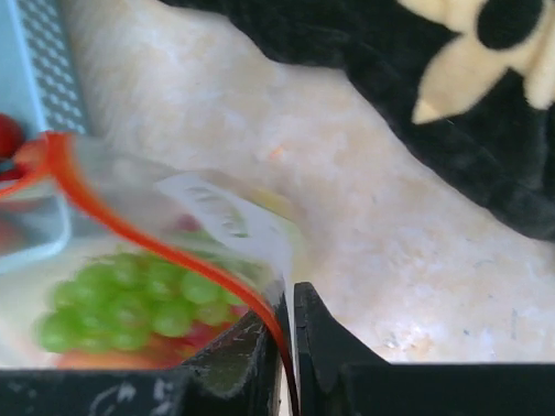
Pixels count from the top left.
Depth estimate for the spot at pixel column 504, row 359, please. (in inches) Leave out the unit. 13.1
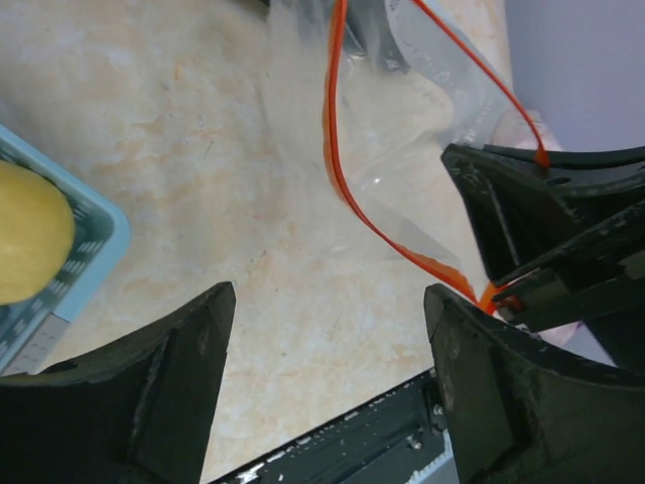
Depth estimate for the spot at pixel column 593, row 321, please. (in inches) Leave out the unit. 6.0
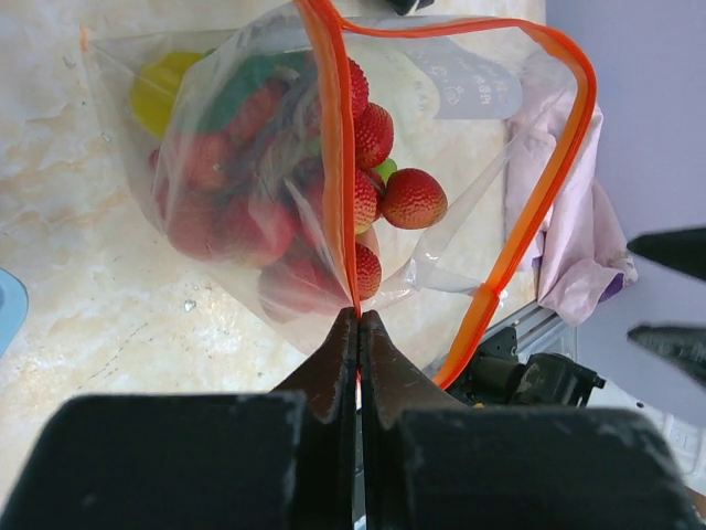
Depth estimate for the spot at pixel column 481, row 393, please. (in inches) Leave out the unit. 21.1
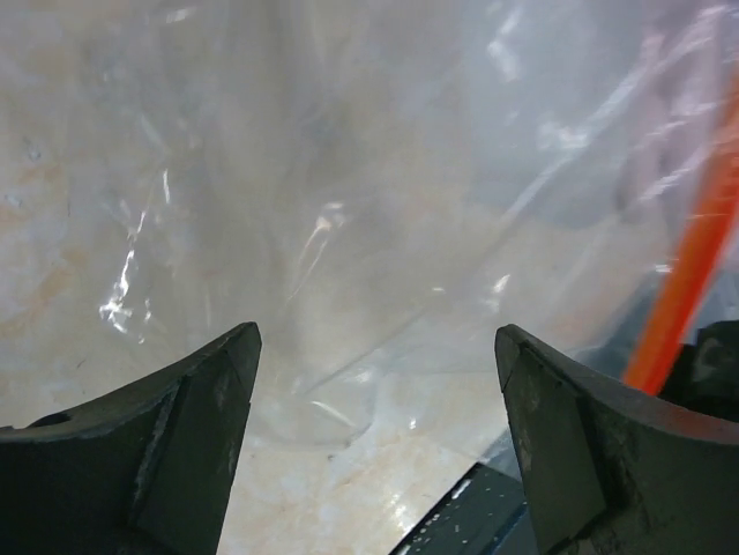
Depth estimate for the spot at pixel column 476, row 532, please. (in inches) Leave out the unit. 13.4
